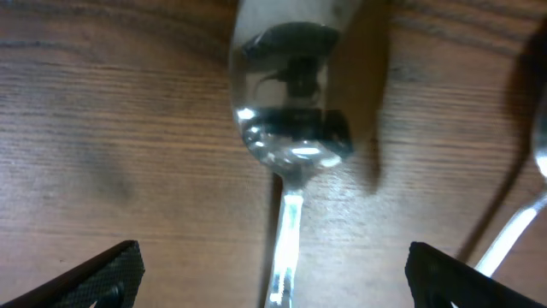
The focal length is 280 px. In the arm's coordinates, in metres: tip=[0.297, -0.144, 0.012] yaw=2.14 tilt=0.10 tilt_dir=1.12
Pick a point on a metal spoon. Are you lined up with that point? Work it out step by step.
Metal spoon: at (523, 217)
Going straight down, the gripper lands at: (268, 213)
Offset right in the image: about 0.110 m
Offset up in the image: about -0.005 m
Image right, in the arm's axes = (cos(yaw), sin(yaw)) = (cos(2.14), sin(2.14)) = (-0.539, 0.842)
Image up, in the arm's axes = (-sin(yaw), cos(yaw)) = (-0.842, -0.539)
Move = offset right * image right + offset up * image up = 0.110 * (-0.539, 0.842) + (-0.005) * (-0.842, -0.539) = (-0.055, 0.095) m
New position = tip + move = (0.297, -0.144) + (-0.055, 0.095) = (0.242, -0.049) m
Length of the move = sqrt((-0.055)^2 + 0.095^2) = 0.110 m
Lined up (within 0.02 m)? 0.110 >= 0.02, so no
